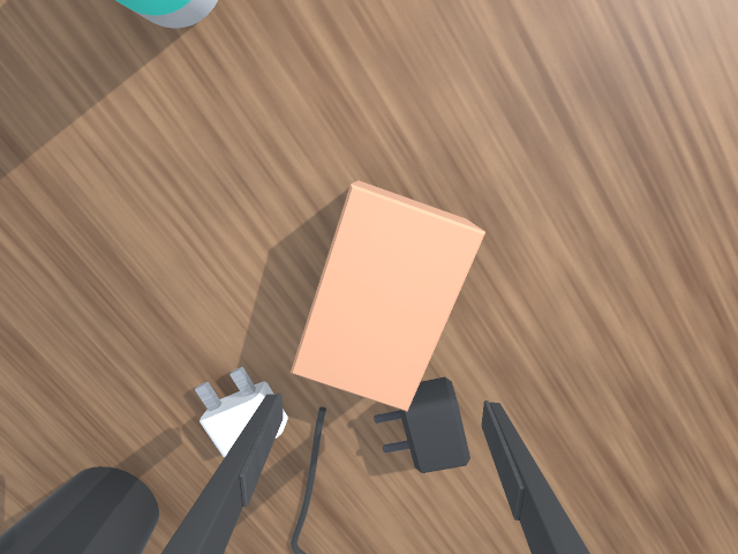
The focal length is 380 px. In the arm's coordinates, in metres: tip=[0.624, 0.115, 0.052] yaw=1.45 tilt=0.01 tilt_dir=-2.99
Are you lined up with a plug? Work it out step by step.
Plug: pixel (431, 428)
Going straight down, the gripper lands at: (382, 372)
Gap right in the image ≈ 0.025 m
Gap up in the image ≈ -0.037 m
Image right, in the arm's axes = (cos(yaw), sin(yaw)) = (cos(1.45), sin(1.45)) = (0.121, 0.993)
Image up, in the arm's axes = (-sin(yaw), cos(yaw)) = (-0.993, 0.121)
Move = gap right * image right + gap up * image up = 0.025 * (0.121, 0.993) + (-0.037) * (-0.993, 0.121) = (0.040, 0.020) m
Target = tip + move = (0.624, 0.115) + (0.040, 0.020) = (0.664, 0.135) m
Length of the move = sqrt(0.040^2 + 0.020^2) = 0.045 m
Lined up (within 0.02 m)? 0.045 >= 0.02, so no
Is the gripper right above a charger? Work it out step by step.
Charger: pixel (232, 410)
Going straight down, the gripper lands at: (382, 372)
Gap right in the image ≈ -0.076 m
Gap up in the image ≈ -0.037 m
Image right, in the arm's axes = (cos(yaw), sin(yaw)) = (cos(1.45), sin(1.45)) = (0.121, 0.993)
Image up, in the arm's axes = (-sin(yaw), cos(yaw)) = (-0.993, 0.121)
Move = gap right * image right + gap up * image up = -0.076 * (0.121, 0.993) + (-0.037) * (-0.993, 0.121) = (0.028, -0.080) m
Target = tip + move = (0.624, 0.115) + (0.028, -0.080) = (0.652, 0.035) m
Length of the move = sqrt(0.028^2 + (-0.080)^2) = 0.085 m
Lined up (within 0.02 m)? 0.085 >= 0.02, so no
